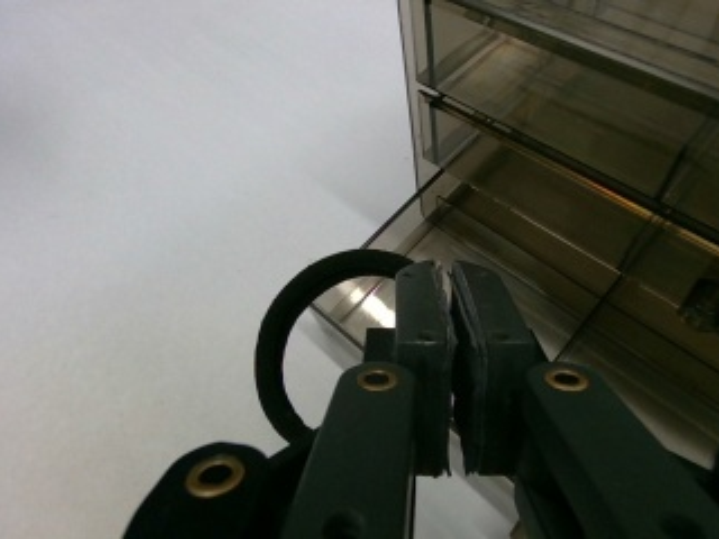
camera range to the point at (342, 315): 19.3 centimeters.
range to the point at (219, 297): 21.1 centimeters.
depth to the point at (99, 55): 33.0 centimeters.
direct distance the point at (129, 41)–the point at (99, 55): 2.0 centimeters.
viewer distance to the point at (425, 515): 15.2 centimeters.
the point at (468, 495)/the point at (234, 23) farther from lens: The point at (234, 23).
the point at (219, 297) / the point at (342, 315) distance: 5.6 centimeters.
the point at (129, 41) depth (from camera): 33.3 centimeters.
